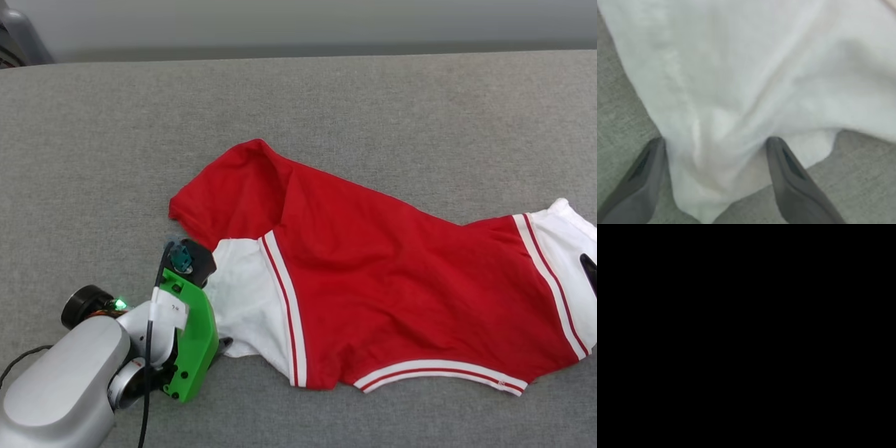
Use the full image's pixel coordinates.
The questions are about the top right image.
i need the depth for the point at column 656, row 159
Maybe 8.5 cm.

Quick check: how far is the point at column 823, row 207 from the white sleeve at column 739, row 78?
About 5.0 cm apart.

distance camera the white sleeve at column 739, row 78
Depth: 9.5 cm.

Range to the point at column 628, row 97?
Approximately 9.1 cm.

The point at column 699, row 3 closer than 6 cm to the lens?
no

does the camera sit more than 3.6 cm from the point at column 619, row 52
yes

